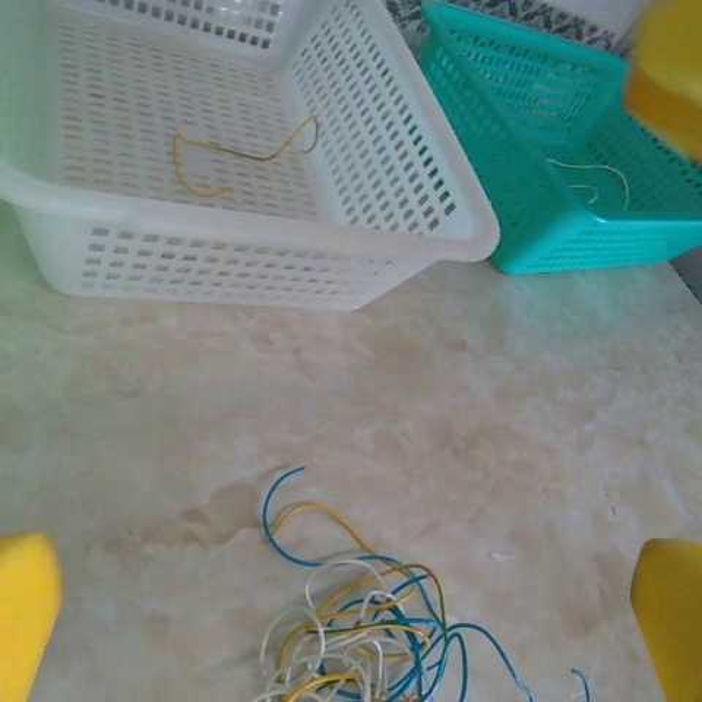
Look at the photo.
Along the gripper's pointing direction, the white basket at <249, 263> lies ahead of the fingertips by 8.1 inches.
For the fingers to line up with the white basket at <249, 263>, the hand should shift 1.9 inches to the left.
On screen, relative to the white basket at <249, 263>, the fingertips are lower.
